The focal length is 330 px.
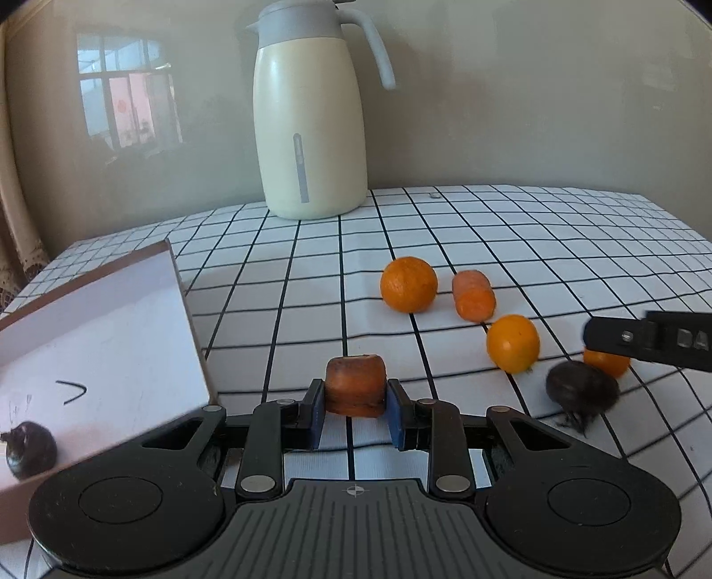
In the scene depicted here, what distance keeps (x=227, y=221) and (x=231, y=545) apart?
414 mm

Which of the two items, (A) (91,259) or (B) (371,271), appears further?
(A) (91,259)

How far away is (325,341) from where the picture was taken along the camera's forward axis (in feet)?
0.688

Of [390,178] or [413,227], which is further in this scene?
[390,178]

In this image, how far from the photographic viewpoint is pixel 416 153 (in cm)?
44.3

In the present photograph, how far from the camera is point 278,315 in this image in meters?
0.235

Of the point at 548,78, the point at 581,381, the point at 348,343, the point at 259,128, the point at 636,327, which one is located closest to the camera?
the point at 636,327

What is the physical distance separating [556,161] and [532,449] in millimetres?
547

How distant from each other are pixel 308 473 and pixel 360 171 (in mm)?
334

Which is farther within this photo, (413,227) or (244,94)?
(244,94)

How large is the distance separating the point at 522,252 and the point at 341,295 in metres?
0.178

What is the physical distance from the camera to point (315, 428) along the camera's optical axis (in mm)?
104

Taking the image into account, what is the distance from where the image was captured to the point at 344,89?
30.5cm

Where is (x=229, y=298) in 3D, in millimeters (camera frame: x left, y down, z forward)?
(102, -8, 257)

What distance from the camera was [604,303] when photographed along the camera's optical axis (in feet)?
0.704

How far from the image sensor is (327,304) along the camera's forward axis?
241mm

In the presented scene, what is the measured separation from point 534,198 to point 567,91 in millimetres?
219

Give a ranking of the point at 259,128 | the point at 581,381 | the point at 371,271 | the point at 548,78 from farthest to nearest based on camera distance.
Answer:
the point at 548,78, the point at 259,128, the point at 371,271, the point at 581,381

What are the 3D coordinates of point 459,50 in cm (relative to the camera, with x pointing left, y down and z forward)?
(-14.7, -36.6, 35.0)

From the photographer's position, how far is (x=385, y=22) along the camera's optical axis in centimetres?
32.8

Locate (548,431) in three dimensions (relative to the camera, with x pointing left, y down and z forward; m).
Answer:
(-0.053, 0.034, 0.076)

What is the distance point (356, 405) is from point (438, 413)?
4.8cm

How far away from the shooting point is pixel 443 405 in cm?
9.9
